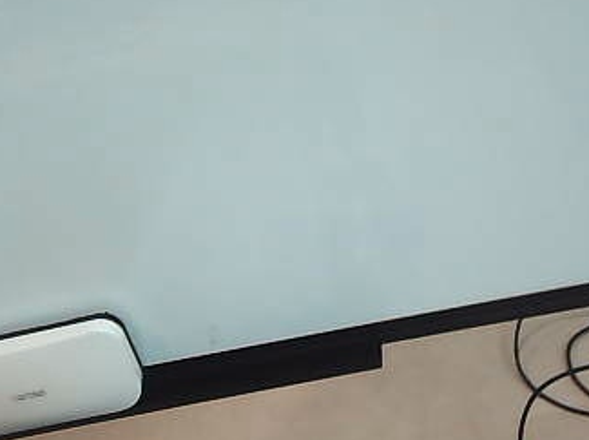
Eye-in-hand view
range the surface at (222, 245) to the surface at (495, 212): 15 cm
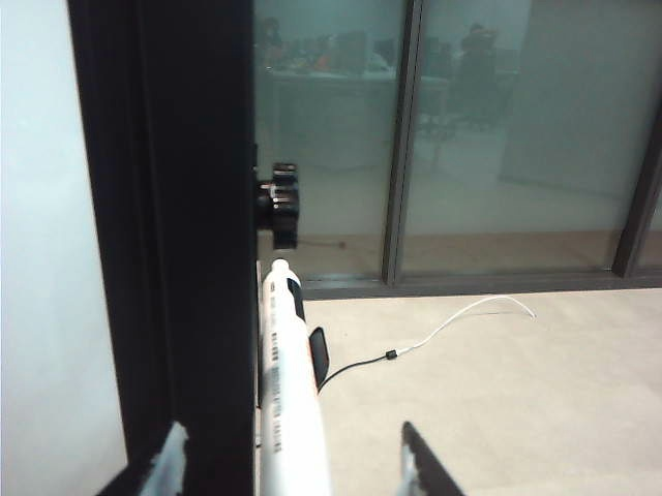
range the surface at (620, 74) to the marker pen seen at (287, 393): 200 cm
